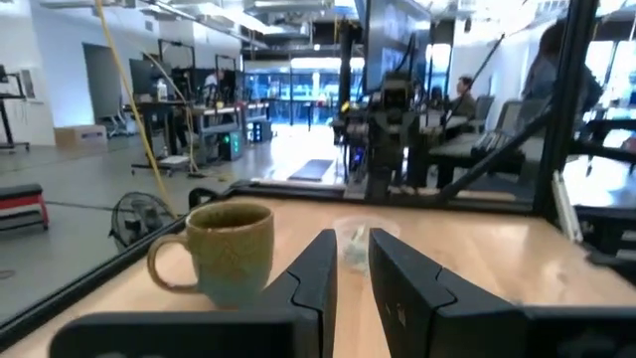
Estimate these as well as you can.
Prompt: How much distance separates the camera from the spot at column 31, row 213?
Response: It's 2.55 m away.

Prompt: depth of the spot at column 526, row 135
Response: Its depth is about 0.67 m.

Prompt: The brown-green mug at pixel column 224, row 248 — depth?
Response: About 0.35 m from the camera.

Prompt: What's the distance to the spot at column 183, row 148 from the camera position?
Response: It's about 4.59 m away.

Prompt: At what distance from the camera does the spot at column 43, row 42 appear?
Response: Roughly 4.65 m.

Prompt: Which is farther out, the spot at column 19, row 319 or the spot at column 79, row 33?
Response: The spot at column 79, row 33, by depth.

